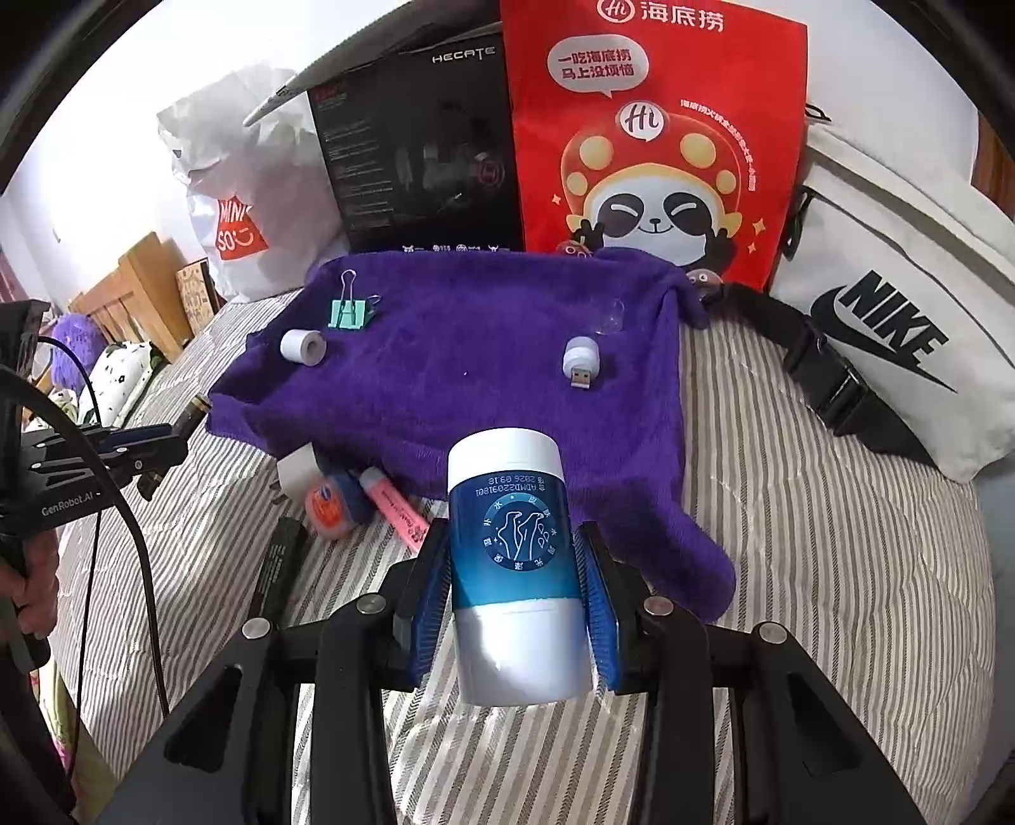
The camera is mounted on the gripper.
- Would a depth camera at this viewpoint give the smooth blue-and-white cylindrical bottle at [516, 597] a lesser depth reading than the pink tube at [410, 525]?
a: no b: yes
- b
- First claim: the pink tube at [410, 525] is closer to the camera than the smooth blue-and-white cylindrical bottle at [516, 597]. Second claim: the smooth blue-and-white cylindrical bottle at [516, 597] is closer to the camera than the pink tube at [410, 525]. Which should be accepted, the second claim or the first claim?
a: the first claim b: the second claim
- b
